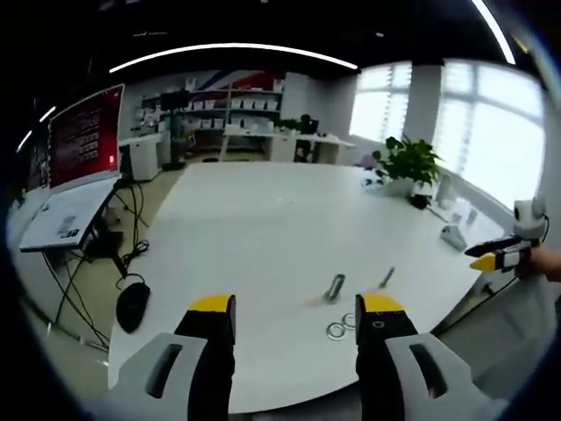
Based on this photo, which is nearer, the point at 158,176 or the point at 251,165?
the point at 251,165

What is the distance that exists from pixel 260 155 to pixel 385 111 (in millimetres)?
3170

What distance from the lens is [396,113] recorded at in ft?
8.948

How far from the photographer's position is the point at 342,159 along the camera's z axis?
11.895 ft

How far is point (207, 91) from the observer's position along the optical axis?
427.1cm

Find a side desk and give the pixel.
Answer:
(61, 211)

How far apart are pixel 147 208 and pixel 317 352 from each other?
2.704 metres

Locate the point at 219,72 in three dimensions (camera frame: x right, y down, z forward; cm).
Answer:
(-225.4, -434.4, 413.8)

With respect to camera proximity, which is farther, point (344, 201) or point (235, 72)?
point (235, 72)

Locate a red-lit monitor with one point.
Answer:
[83, 136]

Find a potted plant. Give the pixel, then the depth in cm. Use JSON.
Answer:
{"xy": [405, 167], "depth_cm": 86.0}

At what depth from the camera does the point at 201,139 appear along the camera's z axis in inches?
185.91

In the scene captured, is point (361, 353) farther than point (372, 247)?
No

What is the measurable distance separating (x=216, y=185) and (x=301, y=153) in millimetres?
3969

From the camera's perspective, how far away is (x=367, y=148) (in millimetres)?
3638

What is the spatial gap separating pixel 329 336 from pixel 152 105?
18.913 feet

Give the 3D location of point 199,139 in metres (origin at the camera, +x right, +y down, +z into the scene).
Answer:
(-2.777, -2.222, 4.691)

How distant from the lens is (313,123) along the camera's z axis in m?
3.737

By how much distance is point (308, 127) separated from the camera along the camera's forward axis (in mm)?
3747

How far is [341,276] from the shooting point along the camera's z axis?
0.307 m

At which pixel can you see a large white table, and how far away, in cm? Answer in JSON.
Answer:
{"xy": [263, 229], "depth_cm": 52.4}
